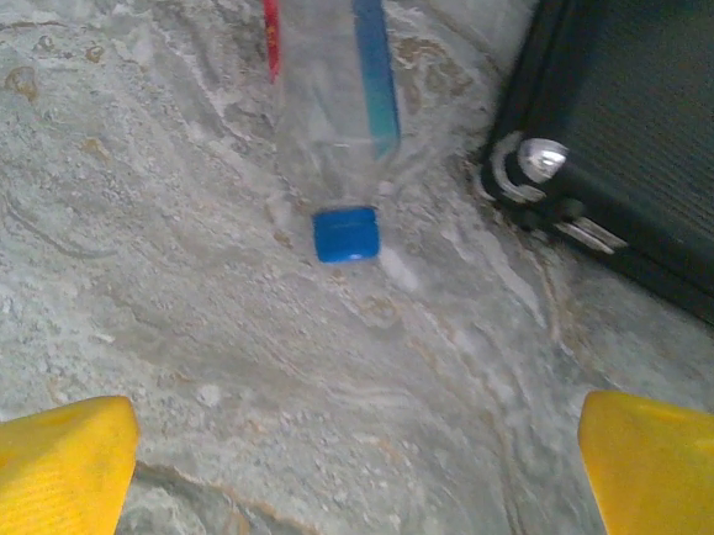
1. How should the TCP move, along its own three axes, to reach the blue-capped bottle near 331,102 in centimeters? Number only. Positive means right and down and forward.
[-1.3, -2.5, 20.1]
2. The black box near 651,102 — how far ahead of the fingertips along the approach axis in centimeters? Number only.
19.2
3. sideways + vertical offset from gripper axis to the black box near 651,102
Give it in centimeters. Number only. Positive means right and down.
[15.6, -2.8]
